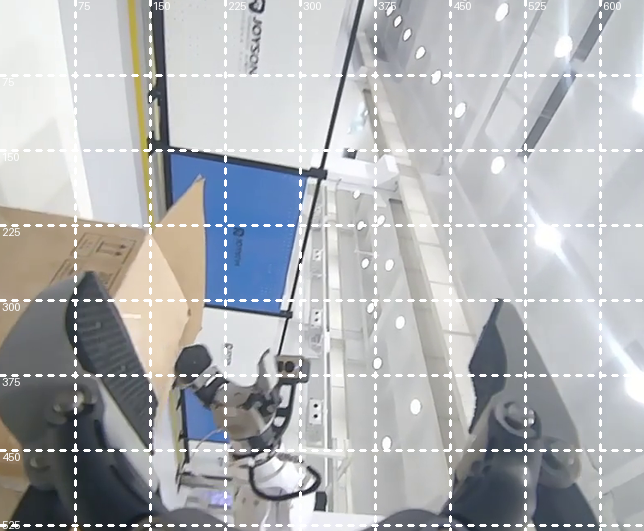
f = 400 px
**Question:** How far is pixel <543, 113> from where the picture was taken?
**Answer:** 16.3 feet

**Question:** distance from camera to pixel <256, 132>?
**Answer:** 8.3 feet

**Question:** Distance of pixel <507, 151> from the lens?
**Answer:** 17.7 feet

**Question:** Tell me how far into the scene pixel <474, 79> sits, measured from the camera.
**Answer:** 19.6 feet

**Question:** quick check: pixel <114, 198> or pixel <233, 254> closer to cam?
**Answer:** pixel <114, 198>

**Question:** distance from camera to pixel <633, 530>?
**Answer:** 11.2 feet

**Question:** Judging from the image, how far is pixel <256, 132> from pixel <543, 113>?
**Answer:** 13.5 feet

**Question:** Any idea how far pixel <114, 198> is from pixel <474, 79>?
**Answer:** 18.6 feet

